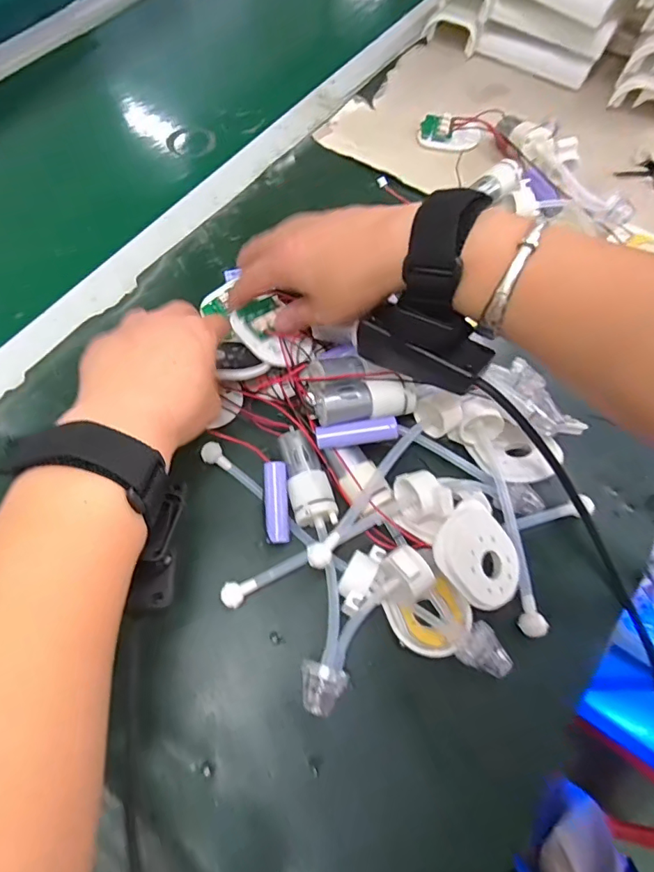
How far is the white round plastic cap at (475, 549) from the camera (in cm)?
27.6
